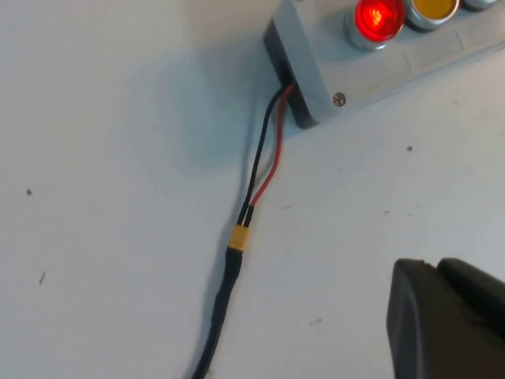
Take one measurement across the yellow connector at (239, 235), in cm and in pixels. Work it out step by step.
Real size ≈ 1.6 cm
Edge pixels: (235, 250), (243, 226)
Size in pixels = √((243 - 235)² + (250 - 226)²) = 25 px
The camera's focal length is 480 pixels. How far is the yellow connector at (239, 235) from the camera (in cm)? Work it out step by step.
Depth = focal length · real size / size in pixels = 480 · 1.6 / 25 = 30.7 cm
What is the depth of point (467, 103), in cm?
33.4
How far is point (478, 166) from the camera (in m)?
0.332
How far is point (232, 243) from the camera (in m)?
0.310
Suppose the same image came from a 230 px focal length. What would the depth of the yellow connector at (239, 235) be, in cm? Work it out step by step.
Depth = focal length · real size / size in pixels = 230 · 1.6 / 25 = 14.7 cm
